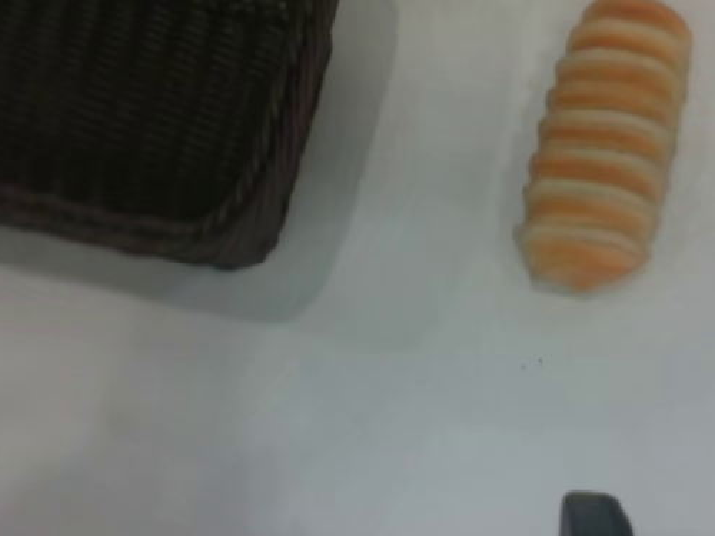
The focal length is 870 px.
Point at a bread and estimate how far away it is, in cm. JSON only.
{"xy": [595, 189], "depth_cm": 39.2}
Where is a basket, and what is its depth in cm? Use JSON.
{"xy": [142, 116], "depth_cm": 45.4}
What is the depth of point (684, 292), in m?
0.420
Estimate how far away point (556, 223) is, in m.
0.395
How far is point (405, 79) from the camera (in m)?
0.466
